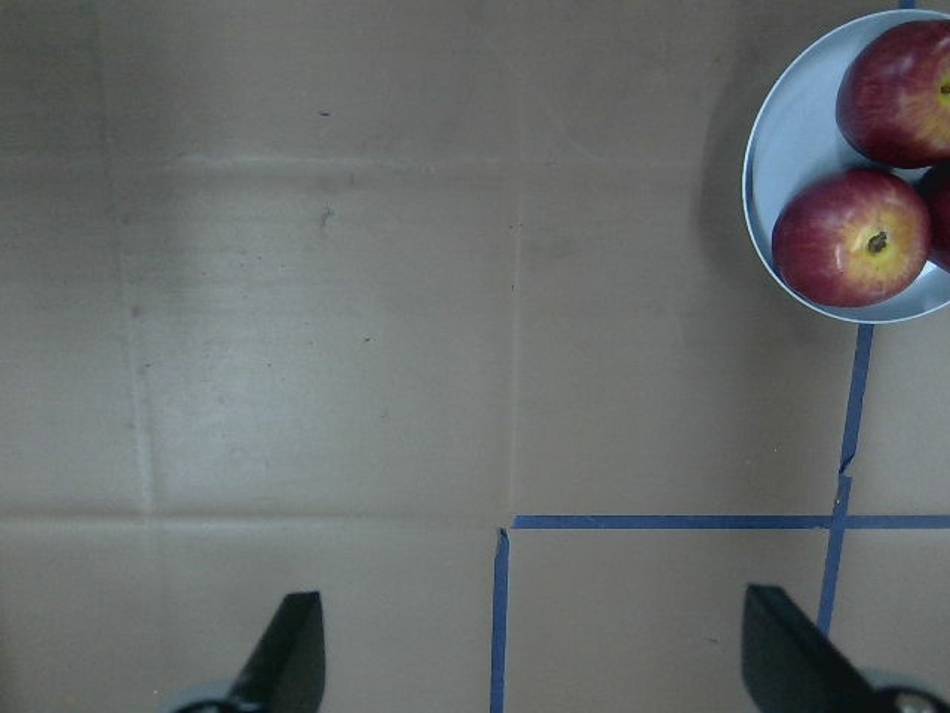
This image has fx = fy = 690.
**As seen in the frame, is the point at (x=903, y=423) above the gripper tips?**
Yes.

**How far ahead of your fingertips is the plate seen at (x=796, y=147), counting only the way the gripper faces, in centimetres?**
Approx. 28.2 cm.

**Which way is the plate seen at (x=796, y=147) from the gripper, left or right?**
Going by the photo, right.

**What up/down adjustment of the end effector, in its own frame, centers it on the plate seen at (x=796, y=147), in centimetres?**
Go 15.9 cm up.

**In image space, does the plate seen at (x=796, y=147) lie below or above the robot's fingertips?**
The plate seen at (x=796, y=147) appears above the robot's fingertips in the 2D image.

